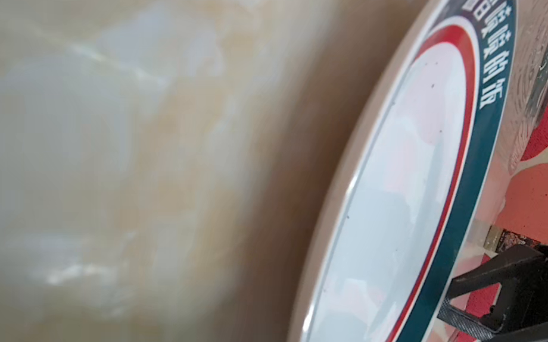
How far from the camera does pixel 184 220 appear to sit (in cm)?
6.6

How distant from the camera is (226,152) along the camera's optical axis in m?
0.068

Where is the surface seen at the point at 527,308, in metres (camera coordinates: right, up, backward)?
(0.154, -0.078, -0.233)

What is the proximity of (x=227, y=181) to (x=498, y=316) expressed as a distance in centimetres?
23.1

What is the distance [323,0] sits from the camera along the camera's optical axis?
75 millimetres

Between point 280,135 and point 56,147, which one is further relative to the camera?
point 280,135

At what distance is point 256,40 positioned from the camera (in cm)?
6.5

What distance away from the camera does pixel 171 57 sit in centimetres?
5.4

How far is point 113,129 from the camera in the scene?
5.0 cm

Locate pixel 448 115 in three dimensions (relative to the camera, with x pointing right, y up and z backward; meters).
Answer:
(0.068, 0.020, -0.156)

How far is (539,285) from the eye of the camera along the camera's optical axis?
0.755ft

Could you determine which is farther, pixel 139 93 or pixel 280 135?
pixel 280 135

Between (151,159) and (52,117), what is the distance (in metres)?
0.014

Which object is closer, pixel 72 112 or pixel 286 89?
pixel 72 112

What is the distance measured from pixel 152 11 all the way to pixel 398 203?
0.126 m

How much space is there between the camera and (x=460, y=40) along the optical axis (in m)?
0.128

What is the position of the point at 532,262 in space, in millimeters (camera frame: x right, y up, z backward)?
(154, -51, -230)

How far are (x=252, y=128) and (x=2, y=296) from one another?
0.042 m

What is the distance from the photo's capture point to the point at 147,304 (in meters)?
0.066

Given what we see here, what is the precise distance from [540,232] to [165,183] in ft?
2.537
